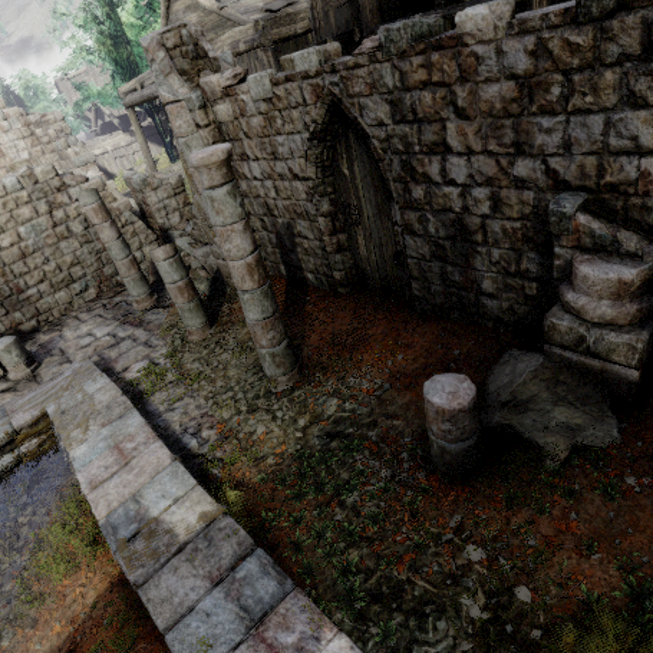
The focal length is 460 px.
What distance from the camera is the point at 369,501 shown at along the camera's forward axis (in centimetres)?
525

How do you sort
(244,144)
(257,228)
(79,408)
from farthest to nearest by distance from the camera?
1. (257,228)
2. (244,144)
3. (79,408)

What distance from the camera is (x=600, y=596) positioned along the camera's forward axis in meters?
3.79

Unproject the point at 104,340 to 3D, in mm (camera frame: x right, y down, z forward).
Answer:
(-5772, 381, 11835)

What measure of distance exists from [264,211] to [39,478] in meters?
6.90

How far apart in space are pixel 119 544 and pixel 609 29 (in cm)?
765

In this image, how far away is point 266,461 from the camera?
647cm

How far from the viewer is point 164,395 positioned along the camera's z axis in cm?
876

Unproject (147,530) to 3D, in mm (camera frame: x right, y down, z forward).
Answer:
(-2237, 2543, 5630)

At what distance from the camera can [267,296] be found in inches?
276

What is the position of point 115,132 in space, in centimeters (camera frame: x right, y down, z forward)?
(-1878, -1719, 4112)

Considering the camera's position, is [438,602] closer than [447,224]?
Yes

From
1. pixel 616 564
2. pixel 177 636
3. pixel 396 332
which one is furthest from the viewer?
pixel 396 332

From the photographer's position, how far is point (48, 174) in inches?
516

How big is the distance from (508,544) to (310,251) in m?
6.98

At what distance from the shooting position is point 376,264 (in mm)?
8915

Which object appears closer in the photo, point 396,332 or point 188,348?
point 396,332

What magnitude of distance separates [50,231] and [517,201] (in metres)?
13.1

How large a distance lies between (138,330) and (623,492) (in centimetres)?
1079

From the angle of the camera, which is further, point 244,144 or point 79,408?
point 244,144

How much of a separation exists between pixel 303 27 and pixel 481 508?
19.2m

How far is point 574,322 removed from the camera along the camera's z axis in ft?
17.1

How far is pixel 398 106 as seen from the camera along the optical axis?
6.55m
